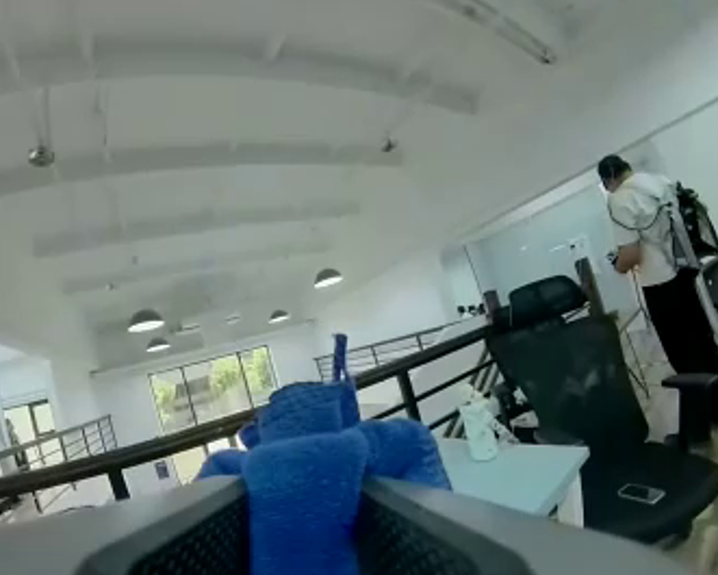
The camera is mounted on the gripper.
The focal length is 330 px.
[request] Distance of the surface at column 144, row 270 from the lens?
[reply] 478.5cm
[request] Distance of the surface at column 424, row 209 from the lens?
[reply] 516.7cm
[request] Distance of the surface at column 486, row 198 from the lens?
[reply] 429.7cm
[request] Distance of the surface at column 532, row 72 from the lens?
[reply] 346.3cm
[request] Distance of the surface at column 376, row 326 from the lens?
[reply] 651.9cm
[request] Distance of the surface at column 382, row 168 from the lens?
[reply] 511.9cm
